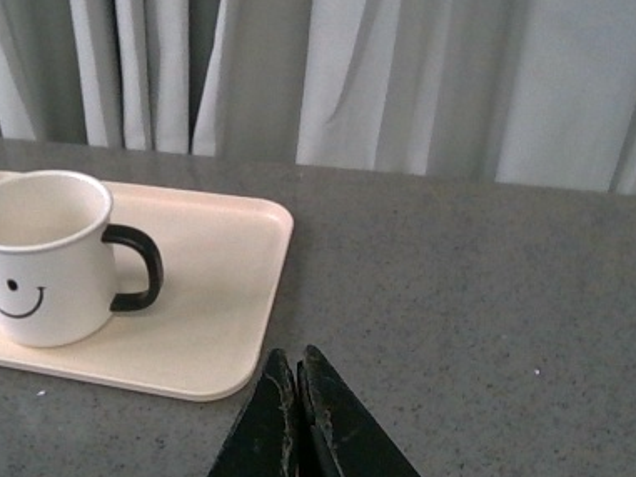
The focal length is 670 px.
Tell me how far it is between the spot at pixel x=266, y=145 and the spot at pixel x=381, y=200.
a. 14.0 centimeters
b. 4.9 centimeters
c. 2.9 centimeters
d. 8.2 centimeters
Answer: a. 14.0 centimeters
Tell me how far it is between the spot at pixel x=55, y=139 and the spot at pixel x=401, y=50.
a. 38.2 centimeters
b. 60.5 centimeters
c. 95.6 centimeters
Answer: a. 38.2 centimeters
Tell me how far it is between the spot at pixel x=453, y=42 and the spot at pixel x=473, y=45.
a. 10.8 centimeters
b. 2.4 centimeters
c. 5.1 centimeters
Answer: b. 2.4 centimeters
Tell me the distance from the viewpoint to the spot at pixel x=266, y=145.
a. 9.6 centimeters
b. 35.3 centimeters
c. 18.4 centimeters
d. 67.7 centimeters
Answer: d. 67.7 centimeters
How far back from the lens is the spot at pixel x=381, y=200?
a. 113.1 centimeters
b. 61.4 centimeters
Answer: b. 61.4 centimeters
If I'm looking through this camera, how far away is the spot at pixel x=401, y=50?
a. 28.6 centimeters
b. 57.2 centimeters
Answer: b. 57.2 centimeters
